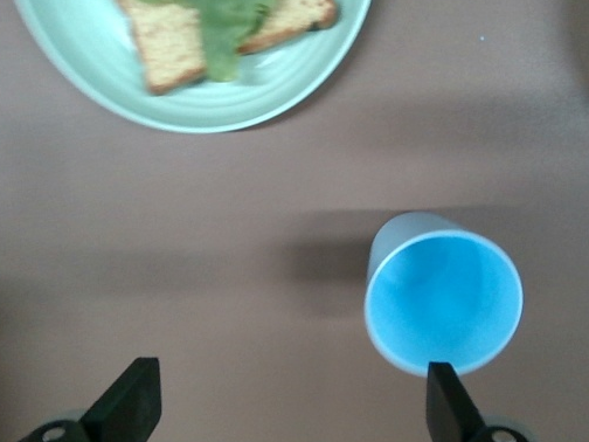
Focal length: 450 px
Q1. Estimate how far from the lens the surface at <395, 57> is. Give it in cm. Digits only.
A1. 26.9

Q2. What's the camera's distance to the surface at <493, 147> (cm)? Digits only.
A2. 27.8

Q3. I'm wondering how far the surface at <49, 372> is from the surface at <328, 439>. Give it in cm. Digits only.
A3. 21.4

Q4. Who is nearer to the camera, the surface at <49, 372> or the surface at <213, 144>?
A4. surface at <213, 144>

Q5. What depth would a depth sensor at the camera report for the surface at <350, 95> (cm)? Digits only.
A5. 27.7

